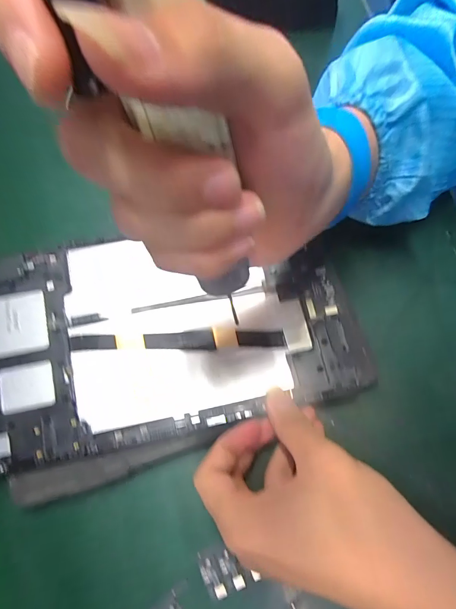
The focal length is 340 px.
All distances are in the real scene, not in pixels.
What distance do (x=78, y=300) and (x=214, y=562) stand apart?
0.20 metres

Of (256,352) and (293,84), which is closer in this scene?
(293,84)

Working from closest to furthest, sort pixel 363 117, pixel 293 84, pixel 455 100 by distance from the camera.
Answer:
pixel 293 84 < pixel 363 117 < pixel 455 100

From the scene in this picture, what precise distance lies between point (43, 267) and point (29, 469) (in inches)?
5.44

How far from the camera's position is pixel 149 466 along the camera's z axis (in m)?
0.21

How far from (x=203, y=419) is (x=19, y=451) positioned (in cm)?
11.3

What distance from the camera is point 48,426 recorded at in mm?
224

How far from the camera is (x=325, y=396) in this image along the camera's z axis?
0.717 feet

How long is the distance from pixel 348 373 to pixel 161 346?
130 mm

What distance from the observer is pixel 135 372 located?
0.786 feet

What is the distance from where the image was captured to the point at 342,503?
0.459 feet

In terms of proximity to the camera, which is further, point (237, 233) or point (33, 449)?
point (33, 449)

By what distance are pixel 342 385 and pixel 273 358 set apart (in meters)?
0.05

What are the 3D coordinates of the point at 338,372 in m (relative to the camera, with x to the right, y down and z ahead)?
(0.075, 0.048, 0.223)

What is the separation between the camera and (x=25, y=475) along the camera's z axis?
214mm

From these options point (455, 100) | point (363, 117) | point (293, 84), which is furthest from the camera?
point (455, 100)

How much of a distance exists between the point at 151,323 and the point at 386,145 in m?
0.18

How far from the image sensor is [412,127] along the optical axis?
0.22 metres

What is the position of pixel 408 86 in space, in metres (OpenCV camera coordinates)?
(0.101, -0.113, 0.213)

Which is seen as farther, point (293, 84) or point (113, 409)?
point (113, 409)

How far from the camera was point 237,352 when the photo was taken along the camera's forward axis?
24.1 cm

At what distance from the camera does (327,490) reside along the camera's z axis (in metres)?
0.14

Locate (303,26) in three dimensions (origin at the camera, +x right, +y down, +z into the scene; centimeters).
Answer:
(7.8, -25.0, 39.9)
